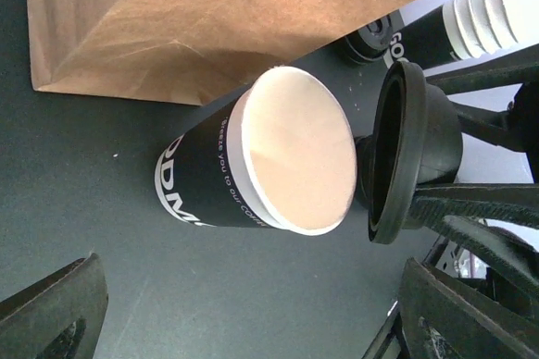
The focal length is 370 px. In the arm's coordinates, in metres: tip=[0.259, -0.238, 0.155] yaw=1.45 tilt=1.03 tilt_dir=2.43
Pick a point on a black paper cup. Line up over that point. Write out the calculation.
Black paper cup: pixel (269, 162)
Where the gripper would land: (73, 281)
Gap right in the image ≈ 0.046 m
Gap up in the image ≈ 0.054 m
Image right, in the arm's axes = (cos(yaw), sin(yaw)) = (cos(1.45), sin(1.45)) = (0.121, 0.993)
Image up, in the arm's axes = (-sin(yaw), cos(yaw)) = (-0.993, 0.121)
Move = gap right · image right + gap up · image up = 0.046 · (0.121, 0.993) + 0.054 · (-0.993, 0.121) = (-0.048, 0.052) m
Target = tip + move = (0.259, -0.238) + (-0.048, 0.052) = (0.211, -0.186) m
Length of the move = √((-0.048)² + 0.052²) = 0.071 m
Lined up already (within 0.02 m)? 0.071 ≥ 0.02, so no
